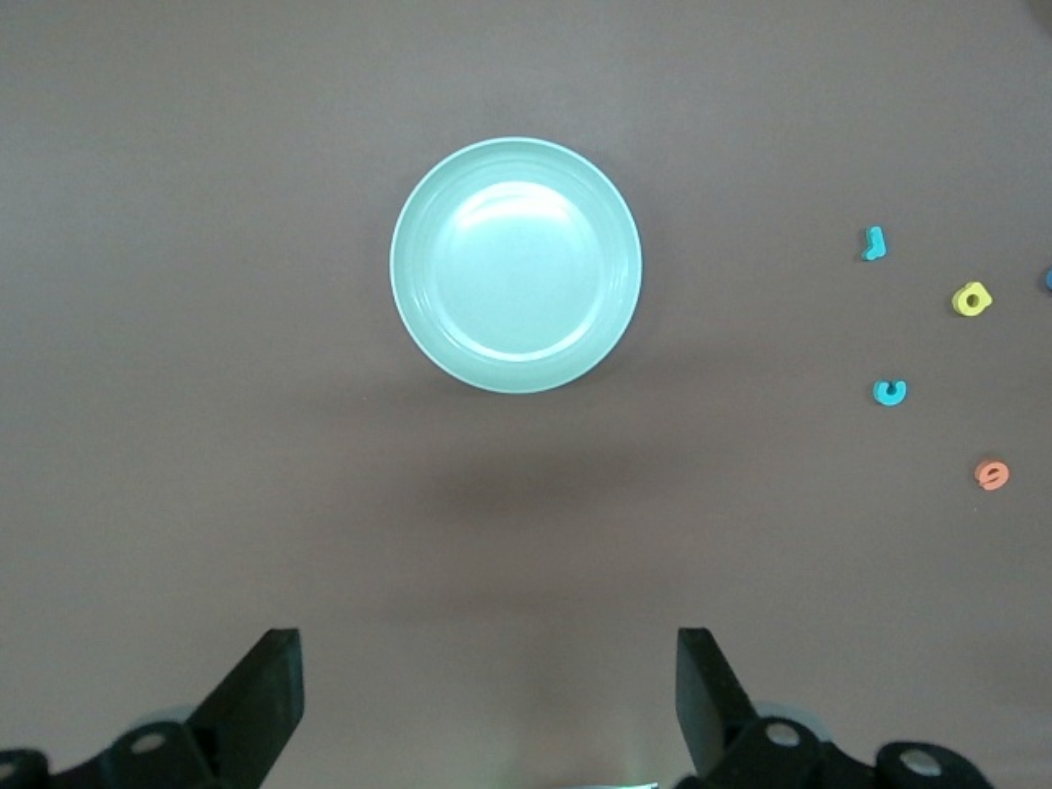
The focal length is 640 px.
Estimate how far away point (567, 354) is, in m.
0.526
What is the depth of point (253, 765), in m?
0.127
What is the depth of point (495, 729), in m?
0.630
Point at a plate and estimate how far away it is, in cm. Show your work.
Location: (516, 255)
Edges: (515, 138), (515, 392)
Apparent size = 392 − 138 = 254 px
True size ≈ 19.6 cm
Distance from the camera = focal length × true size ÷ apparent size = 640 × 19.6 ÷ 254 = 49.4 cm
